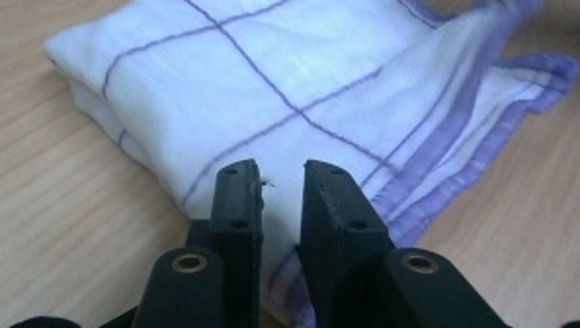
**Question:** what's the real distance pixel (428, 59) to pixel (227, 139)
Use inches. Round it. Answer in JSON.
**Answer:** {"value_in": 3}

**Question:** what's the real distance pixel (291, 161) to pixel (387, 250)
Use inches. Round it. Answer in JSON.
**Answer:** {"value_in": 2}

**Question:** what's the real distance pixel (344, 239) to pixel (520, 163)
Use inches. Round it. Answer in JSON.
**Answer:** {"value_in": 5}

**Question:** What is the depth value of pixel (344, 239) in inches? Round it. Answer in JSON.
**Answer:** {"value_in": 3}

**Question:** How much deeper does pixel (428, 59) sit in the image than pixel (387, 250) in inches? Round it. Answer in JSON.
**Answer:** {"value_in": 4}

